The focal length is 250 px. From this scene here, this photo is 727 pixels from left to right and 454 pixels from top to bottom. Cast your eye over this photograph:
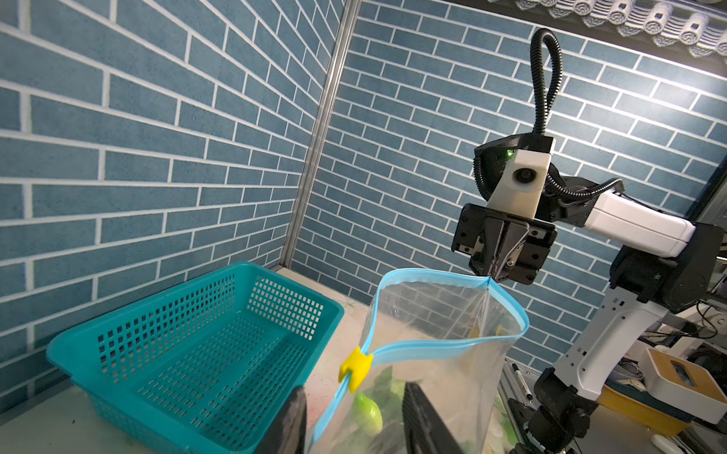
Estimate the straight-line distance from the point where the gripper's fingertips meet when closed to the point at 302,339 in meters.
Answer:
0.502

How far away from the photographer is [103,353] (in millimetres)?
323

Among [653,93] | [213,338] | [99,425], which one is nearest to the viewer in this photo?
[99,425]

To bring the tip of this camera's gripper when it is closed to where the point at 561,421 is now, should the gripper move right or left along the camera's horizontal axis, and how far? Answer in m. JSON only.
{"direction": "right", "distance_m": 0.394}

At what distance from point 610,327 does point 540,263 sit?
30.1 centimetres

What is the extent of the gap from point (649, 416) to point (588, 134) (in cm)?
77.8

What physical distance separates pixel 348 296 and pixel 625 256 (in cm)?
70.7

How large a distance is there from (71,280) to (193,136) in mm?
246

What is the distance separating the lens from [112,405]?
9.59 inches

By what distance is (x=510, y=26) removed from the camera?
0.661 metres

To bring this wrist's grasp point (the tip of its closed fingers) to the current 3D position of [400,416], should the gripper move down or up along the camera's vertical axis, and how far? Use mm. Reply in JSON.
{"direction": "down", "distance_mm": 18}

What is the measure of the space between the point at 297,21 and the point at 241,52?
195 mm

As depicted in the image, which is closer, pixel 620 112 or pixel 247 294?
pixel 247 294

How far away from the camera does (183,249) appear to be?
47.6 cm

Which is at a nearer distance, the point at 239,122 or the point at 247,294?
the point at 239,122

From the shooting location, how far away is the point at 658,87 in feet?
2.036

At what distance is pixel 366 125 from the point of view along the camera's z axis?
2.623ft

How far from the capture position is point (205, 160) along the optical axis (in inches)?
17.82

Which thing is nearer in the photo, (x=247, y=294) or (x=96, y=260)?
(x=96, y=260)

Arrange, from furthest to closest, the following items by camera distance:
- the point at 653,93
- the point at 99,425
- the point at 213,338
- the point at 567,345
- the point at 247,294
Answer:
1. the point at 567,345
2. the point at 653,93
3. the point at 247,294
4. the point at 213,338
5. the point at 99,425

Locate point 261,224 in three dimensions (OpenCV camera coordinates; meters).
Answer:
(-0.258, -0.060, 0.711)

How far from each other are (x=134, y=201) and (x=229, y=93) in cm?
23.0

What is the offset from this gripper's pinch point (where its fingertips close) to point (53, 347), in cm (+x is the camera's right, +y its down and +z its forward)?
(-31.8, 4.6, 17.5)

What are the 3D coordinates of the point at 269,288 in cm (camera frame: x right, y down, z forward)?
(-18.9, 8.6, 57.6)

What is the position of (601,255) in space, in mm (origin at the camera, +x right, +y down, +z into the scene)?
(711, 18, 727)

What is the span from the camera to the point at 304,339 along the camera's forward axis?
564 millimetres

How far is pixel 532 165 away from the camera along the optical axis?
0.237 metres
